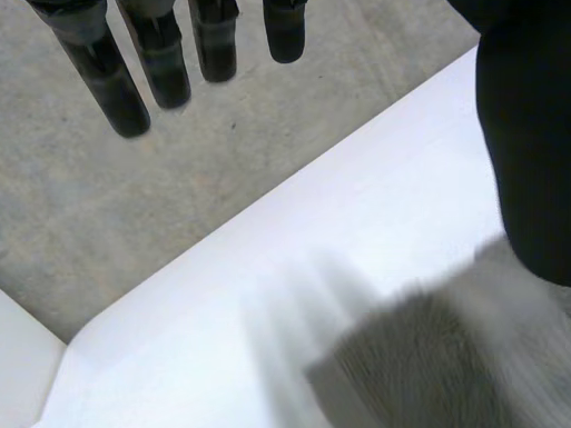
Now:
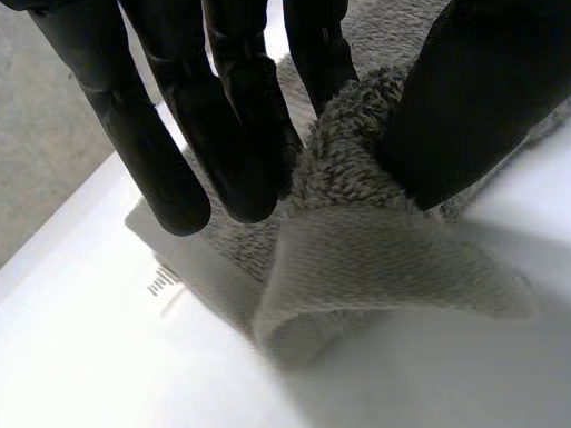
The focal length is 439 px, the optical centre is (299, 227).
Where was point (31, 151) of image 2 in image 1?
[182, 190]
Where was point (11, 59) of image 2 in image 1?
[186, 105]
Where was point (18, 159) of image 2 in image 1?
[168, 195]
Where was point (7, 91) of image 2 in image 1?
[175, 133]
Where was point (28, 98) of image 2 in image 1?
[191, 141]
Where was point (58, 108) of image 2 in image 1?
[215, 154]
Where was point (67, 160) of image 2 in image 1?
[210, 203]
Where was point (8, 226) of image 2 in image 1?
[145, 254]
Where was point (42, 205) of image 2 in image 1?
[179, 240]
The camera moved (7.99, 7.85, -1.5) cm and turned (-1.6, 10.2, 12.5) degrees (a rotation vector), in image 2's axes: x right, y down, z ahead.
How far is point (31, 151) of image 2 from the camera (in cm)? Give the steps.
In image 1: (182, 190)
Lens distortion: small
With the camera's turn undone = (182, 190) rotated by (1.6, -10.2, -12.5) degrees = (86, 212)
Parallax in y = 212 − 151 = 61 px
Pixels from centre = 212 − 227 = -15 px
Depth = (focal length × move down − pixels from centre × move ahead) / parallax = (439 × 7.85 − (-15) × (-1.5)) / 61 = (3446.15 − 22.5) / 61 = 3423.65 / 61 = 56.1 cm
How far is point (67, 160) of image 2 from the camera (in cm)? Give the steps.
In image 1: (210, 203)
Lens distortion: small
With the camera's turn undone = (210, 203) rotated by (1.6, -10.2, -12.5) degrees = (120, 219)
Parallax in y = 219 − 160 = 59 px
Pixels from centre = 219 − 227 = -8 px
Depth = (focal length × move down − pixels from centre × move ahead) / parallax = (439 × 7.85 − (-8) × (-1.5)) / 59 = (3446.15 − 12) / 59 = 3434.15 / 59 = 58.2 cm
